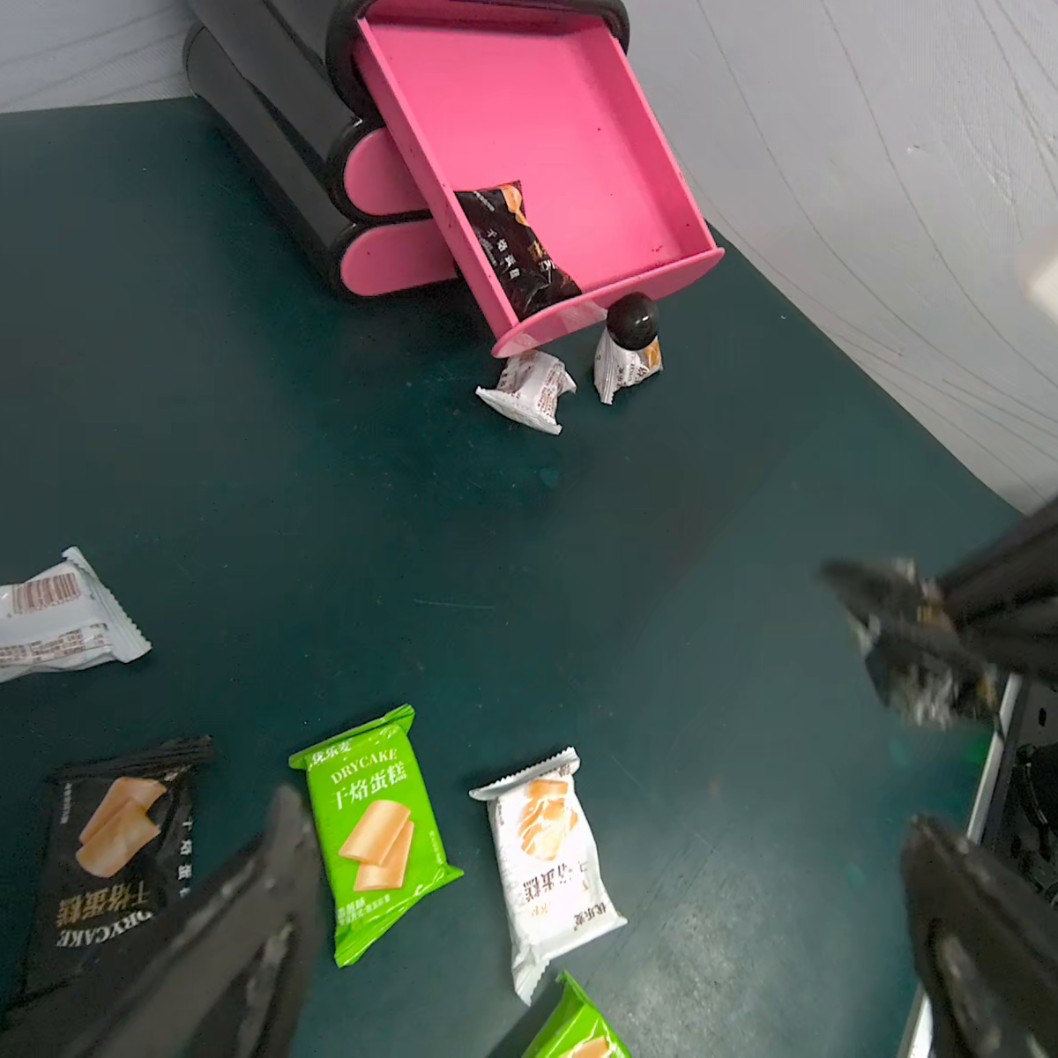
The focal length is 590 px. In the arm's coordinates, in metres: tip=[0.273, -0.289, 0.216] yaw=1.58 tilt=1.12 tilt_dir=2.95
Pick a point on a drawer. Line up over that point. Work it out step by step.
Drawer: at (588, 133)
Spot straight below the gripper: (431, 915)
Offset right in the image ≈ 0.012 m
Offset up in the image ≈ 0.377 m
Image right, in the arm's axes = (cos(yaw), sin(yaw)) = (cos(1.58), sin(1.58)) = (-0.009, 1.000)
Image up, in the arm's axes = (-sin(yaw), cos(yaw)) = (-1.000, -0.009)
Move = offset right × image right + offset up × image up = 0.012 × (-0.009, 1.000) + 0.377 × (-1.000, -0.009) = (-0.377, 0.009) m
Goal = tip + move = (0.273, -0.289) + (-0.377, 0.009) = (-0.104, -0.280) m
Distance to move = √((-0.377)² + 0.009²) = 0.377 m
Lined up before the move (within 0.02 m)? 0.377 ≥ 0.02, so no
